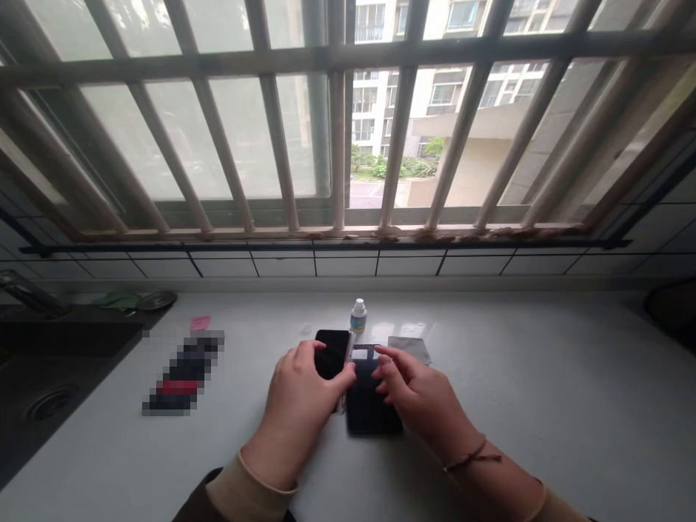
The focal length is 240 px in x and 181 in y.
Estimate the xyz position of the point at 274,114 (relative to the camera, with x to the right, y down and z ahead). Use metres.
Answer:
(-0.116, -0.309, 0.364)

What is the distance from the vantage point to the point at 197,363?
0.414 metres

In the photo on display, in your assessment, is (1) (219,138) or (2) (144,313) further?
(2) (144,313)

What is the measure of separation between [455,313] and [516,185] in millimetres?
536

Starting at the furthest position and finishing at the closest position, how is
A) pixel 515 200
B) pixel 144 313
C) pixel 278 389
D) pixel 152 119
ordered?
1. pixel 515 200
2. pixel 144 313
3. pixel 152 119
4. pixel 278 389

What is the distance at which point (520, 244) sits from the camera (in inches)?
22.24

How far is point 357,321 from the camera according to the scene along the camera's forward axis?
0.493 m

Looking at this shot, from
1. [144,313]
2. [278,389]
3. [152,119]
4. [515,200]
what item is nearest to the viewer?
[278,389]

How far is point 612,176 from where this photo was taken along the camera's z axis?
497mm

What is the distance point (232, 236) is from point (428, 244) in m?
0.446

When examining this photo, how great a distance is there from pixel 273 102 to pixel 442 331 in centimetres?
62.6

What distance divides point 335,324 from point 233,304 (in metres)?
0.264

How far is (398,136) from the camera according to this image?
1.309 feet

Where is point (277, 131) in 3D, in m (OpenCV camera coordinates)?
(-0.118, -0.285, 0.381)

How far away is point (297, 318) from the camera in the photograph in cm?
53.6

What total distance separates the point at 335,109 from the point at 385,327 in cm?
54.2

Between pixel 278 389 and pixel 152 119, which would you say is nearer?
pixel 278 389

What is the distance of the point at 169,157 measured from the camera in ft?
1.304

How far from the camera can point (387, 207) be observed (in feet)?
1.636

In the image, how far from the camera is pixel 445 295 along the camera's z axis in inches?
24.33

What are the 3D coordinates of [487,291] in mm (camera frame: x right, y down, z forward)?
(355, 105, 650)

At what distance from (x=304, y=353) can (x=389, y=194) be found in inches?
15.86

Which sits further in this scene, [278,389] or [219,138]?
[219,138]
